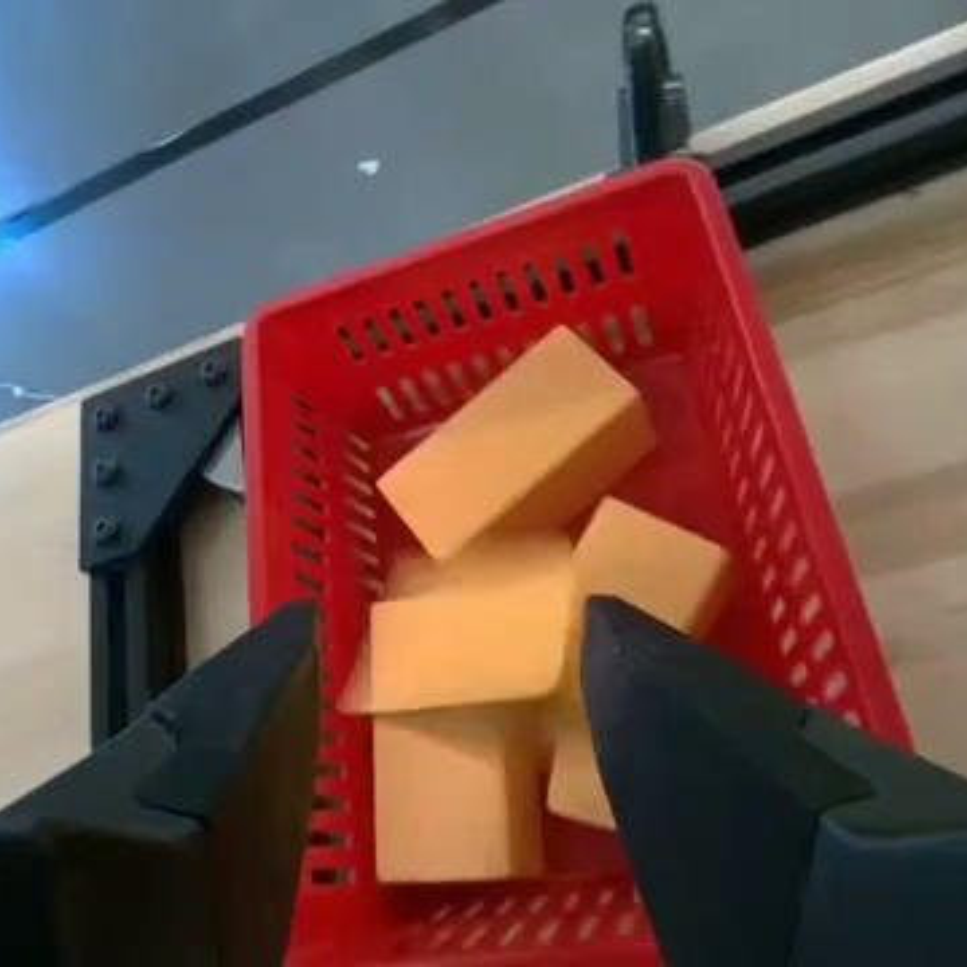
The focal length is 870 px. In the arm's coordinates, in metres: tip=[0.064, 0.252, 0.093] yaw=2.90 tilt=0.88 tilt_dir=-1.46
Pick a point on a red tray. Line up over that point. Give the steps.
Red tray: pixel (611, 264)
Going straight down, the gripper lands at: (613, 767)
Gap right in the image ≈ 0.020 m
Gap up in the image ≈ 0.104 m
Image right, in the arm's axes = (cos(yaw), sin(yaw)) = (cos(2.90), sin(2.90)) = (-0.971, 0.239)
Image up, in the arm's axes = (-sin(yaw), cos(yaw)) = (-0.239, -0.971)
Move = gap right * image right + gap up * image up = 0.020 * (-0.971, 0.239) + 0.104 * (-0.239, -0.971) = (-0.044, -0.096) m
New position = tip + move = (0.064, 0.252) + (-0.044, -0.096) = (0.020, 0.156) m
Length of the move = sqrt((-0.044)^2 + (-0.096)^2) = 0.106 m
Lined up before the move (within 0.02 m)? 0.106 >= 0.02, so no
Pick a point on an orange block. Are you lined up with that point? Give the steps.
Orange block: pixel (527, 455)
Going straight down, the gripper lands at: (613, 767)
Gap right in the image ≈ -0.006 m
Gap up in the image ≈ 0.066 m
Image right, in the arm's axes = (cos(yaw), sin(yaw)) = (cos(2.90), sin(2.90)) = (-0.971, 0.239)
Image up, in the arm's axes = (-sin(yaw), cos(yaw)) = (-0.239, -0.971)
Move = gap right * image right + gap up * image up = -0.006 * (-0.971, 0.239) + 0.066 * (-0.239, -0.971) = (-0.010, -0.066) m
New position = tip + move = (0.064, 0.252) + (-0.010, -0.066) = (0.054, 0.186) m
Length of the move = sqrt((-0.010)^2 + (-0.066)^2) = 0.067 m
Lined up (within 0.02 m)? 0.067 >= 0.02, so no
